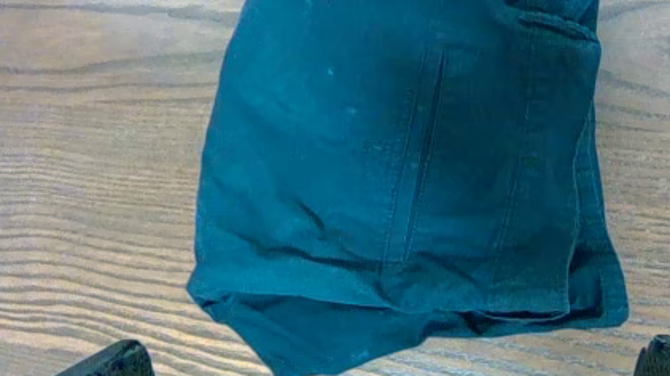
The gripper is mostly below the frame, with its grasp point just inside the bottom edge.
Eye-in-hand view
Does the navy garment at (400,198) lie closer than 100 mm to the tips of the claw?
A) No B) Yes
A)
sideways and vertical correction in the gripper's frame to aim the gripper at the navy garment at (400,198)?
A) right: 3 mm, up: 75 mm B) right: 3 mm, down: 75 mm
B)
